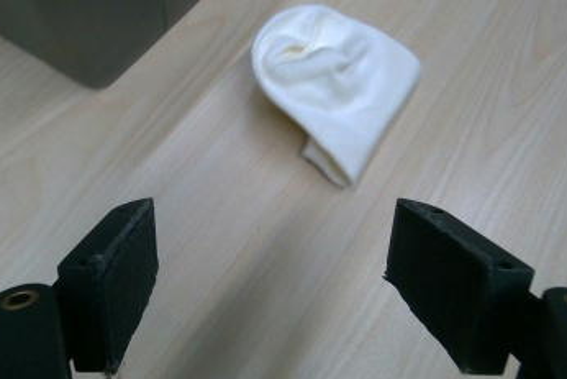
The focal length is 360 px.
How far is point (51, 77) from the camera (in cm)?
19.2
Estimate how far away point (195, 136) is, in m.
0.184
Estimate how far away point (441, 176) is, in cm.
18.3
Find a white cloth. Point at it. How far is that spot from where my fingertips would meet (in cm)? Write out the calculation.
Where the fingertips would meet: at (272, 220), depth ≈ 11.4 cm
White cloth: at (335, 71), depth ≈ 17.4 cm
Forward = object depth - fingertip depth = 17.4 - 11.4 = 6.0 cm
Right of the fingertips ≈ 3.6 cm
Down from the fingertips ≈ -6.9 cm
Distance = √(forward² + right² + down²) = √(6.0² + 3.6² + (-6.9)²) = 9.8 cm
